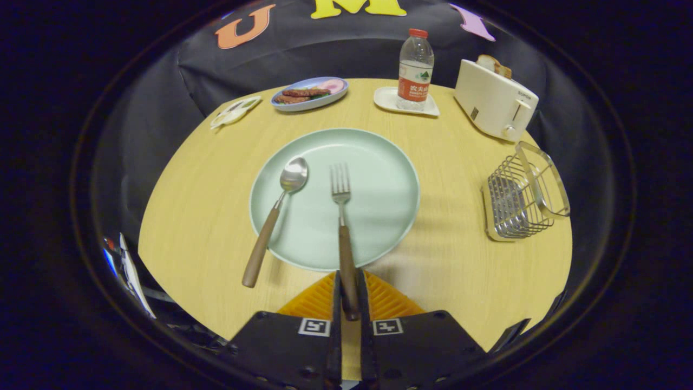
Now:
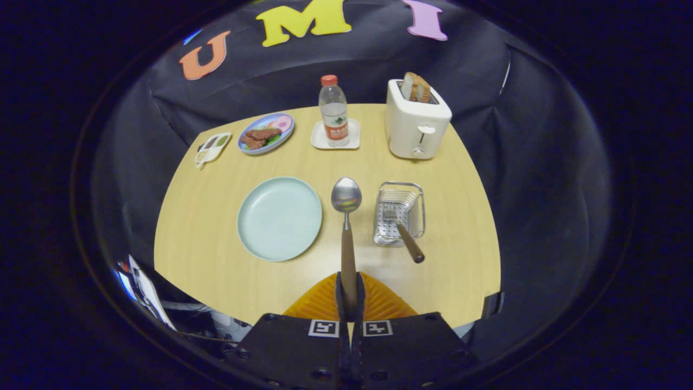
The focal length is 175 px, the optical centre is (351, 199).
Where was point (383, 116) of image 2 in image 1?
[451, 95]
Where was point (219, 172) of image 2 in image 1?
[238, 134]
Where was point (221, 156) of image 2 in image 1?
[245, 117]
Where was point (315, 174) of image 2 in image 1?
[388, 136]
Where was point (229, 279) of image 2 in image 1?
[221, 289]
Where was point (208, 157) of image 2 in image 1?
[227, 119]
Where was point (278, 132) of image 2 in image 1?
[327, 92]
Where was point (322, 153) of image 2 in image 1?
[391, 115]
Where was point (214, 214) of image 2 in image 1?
[216, 184]
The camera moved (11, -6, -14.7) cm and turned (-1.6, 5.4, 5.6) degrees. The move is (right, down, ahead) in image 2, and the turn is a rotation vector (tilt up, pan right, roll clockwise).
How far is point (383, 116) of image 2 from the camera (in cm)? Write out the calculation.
In image 1: (451, 95)
Lens distortion: too large to triangulate
Depth by eye ≈ 50.8 cm
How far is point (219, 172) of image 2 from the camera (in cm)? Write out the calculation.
In image 1: (238, 134)
Lens distortion: too large to triangulate
Depth by eye ≈ 44.0 cm
